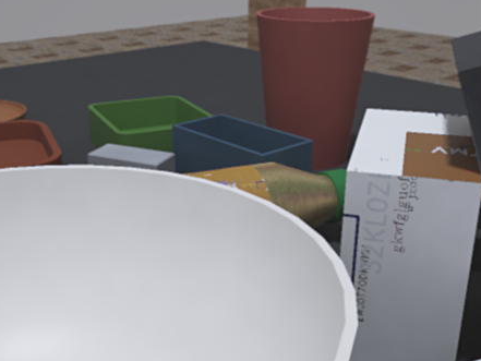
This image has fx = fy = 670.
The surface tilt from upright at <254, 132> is 1°.
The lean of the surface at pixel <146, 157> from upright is 88°.
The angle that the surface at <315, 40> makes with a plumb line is 7°.
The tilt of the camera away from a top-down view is 69°.
